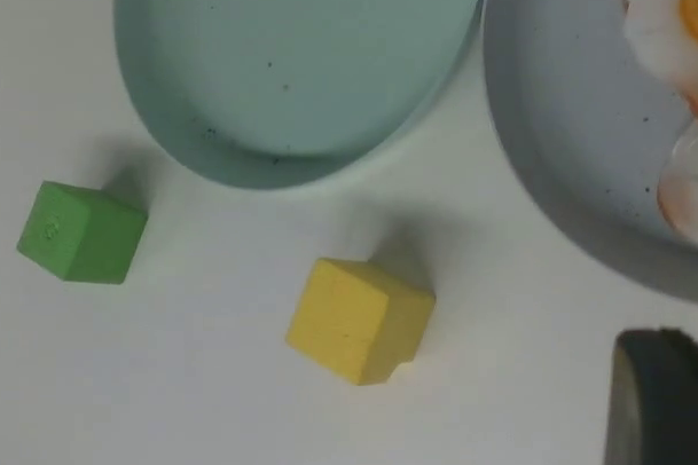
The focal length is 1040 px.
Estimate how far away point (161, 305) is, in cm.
46.2
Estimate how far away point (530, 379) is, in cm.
36.6
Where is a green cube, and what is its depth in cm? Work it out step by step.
Location: (84, 228)
Opposite edges: (30, 215), (133, 256)
Apparent size = sqrt((133 - 30)**2 + (256 - 215)**2) = 111 px
Physical size ~ 4.9 cm
Distance from the camera = focal length * physical size / apparent size = 1040 * 4.9 / 111 = 45.9 cm
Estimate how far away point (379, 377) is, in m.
0.37
